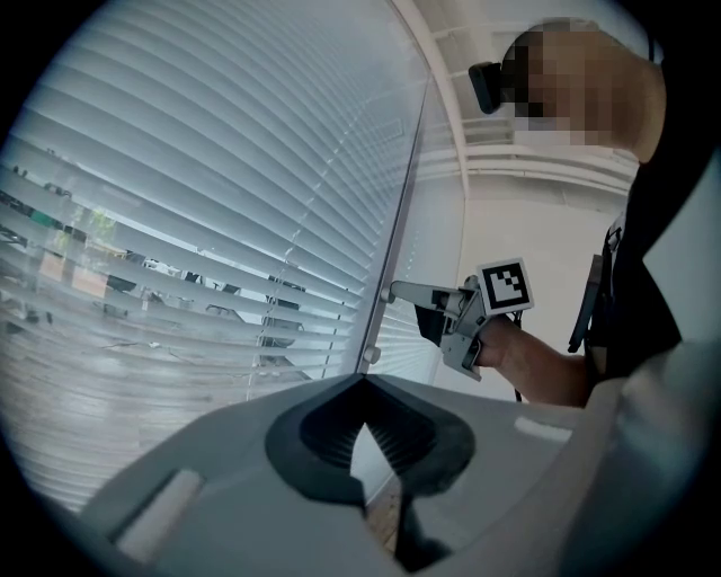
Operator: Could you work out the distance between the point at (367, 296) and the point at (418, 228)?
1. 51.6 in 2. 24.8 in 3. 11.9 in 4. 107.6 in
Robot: 3
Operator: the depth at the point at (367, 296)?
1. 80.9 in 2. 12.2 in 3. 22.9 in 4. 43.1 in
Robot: 2
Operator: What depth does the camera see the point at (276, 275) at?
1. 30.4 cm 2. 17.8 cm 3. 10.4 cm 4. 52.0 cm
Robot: 2
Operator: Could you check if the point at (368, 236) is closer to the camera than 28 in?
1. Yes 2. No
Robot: 1
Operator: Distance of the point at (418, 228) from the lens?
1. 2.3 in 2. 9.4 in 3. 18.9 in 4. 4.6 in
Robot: 3
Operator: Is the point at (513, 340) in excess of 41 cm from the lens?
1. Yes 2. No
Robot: 2
